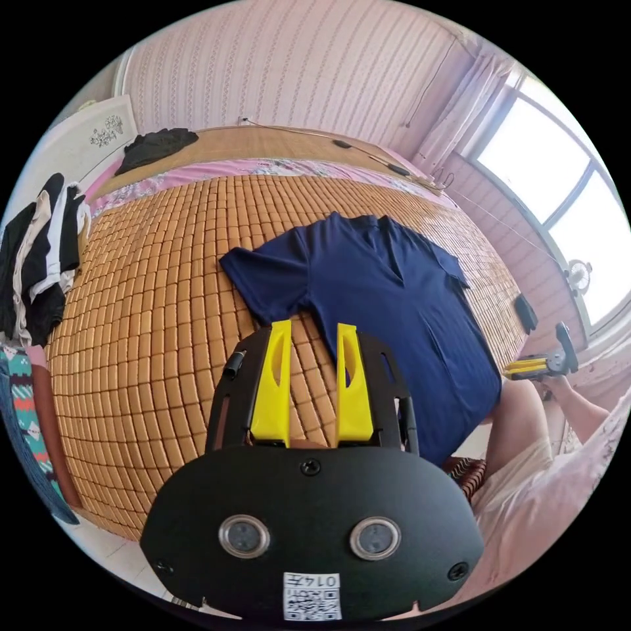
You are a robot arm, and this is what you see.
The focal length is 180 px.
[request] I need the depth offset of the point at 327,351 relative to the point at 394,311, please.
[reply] -2.7 inches
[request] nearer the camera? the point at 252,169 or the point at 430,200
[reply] the point at 252,169
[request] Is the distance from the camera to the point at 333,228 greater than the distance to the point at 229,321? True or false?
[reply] true
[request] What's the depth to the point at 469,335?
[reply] 15.3 inches
